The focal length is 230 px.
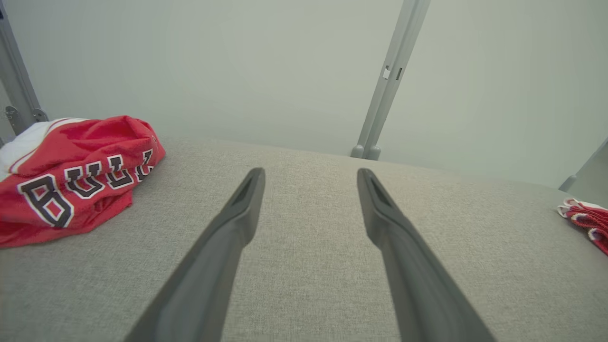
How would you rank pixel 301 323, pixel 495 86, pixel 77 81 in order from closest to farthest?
pixel 301 323, pixel 77 81, pixel 495 86

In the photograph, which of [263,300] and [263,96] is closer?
[263,300]

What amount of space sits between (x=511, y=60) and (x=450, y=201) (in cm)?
57.5

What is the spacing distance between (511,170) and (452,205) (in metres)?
0.74

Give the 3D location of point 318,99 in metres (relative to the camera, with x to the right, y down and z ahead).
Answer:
(0.039, -0.177, 0.630)

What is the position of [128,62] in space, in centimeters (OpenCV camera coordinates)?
(-41.5, -23.9, 53.0)

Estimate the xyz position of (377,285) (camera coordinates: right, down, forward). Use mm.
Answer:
(71, 117, 220)

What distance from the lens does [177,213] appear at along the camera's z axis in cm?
24.7

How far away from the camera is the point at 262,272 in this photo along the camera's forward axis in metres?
0.21

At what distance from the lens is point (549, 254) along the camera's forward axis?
0.974 feet

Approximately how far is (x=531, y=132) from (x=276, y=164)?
3.022 feet

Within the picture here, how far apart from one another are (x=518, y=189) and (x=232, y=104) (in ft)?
2.21

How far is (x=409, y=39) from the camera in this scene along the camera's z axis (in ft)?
1.92

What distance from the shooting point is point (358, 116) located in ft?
2.19

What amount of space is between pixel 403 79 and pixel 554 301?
55.5cm

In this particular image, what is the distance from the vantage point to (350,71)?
60.5cm

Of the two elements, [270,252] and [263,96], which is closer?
[270,252]

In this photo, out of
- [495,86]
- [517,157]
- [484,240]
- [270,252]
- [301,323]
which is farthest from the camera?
[517,157]

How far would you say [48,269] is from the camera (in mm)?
175

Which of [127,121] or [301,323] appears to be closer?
[301,323]

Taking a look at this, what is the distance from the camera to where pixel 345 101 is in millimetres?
642

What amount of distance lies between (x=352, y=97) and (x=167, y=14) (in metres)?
0.48

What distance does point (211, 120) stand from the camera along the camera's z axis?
24.83 inches
